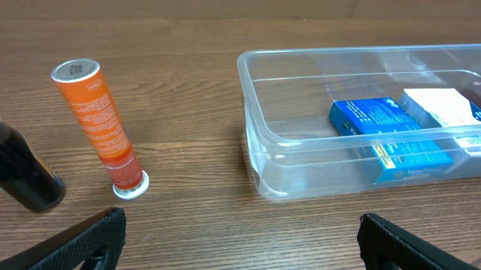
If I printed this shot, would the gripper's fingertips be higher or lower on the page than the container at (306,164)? Lower.
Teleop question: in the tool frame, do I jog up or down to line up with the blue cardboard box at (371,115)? down
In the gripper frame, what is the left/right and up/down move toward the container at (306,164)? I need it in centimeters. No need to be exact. right 5, down 4
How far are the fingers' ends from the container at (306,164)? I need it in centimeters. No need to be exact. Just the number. 12
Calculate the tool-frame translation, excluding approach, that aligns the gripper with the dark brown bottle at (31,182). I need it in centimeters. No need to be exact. left 17, down 5
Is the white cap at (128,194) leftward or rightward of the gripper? left
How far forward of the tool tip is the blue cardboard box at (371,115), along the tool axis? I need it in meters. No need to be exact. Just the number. 0.20
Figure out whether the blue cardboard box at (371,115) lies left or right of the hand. right
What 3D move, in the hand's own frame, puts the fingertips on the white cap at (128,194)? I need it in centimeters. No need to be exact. left 11, down 8, forward 11
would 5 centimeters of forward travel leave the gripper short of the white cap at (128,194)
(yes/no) Yes.
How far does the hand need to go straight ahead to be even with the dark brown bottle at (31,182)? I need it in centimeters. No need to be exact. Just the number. 9
